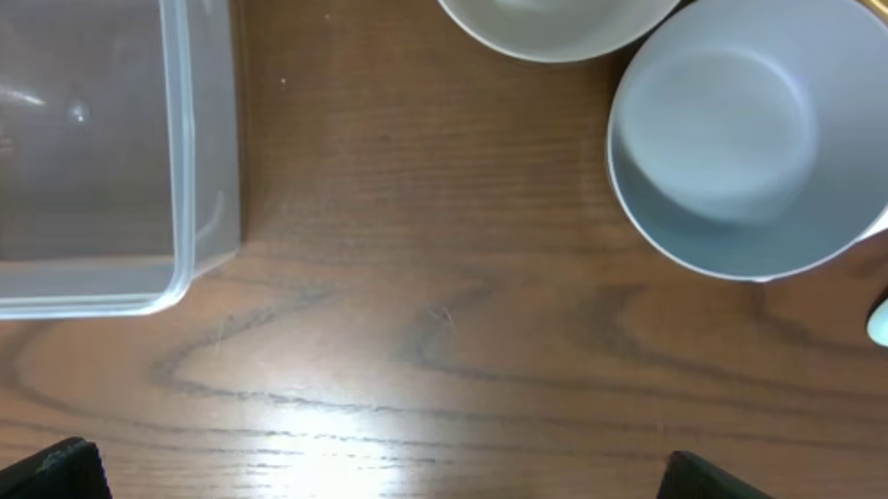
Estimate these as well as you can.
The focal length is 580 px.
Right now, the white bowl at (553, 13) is 10 inches from the gripper tips.
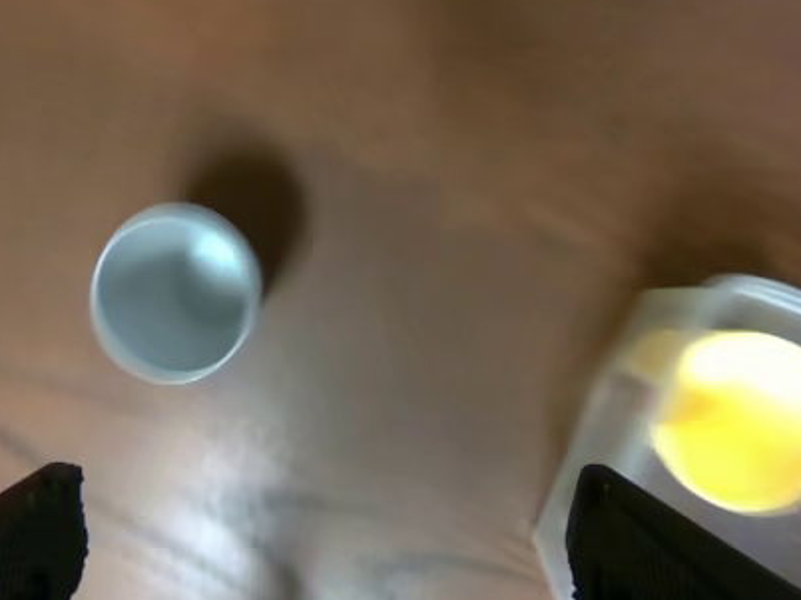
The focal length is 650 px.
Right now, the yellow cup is 11 inches from the gripper tips.
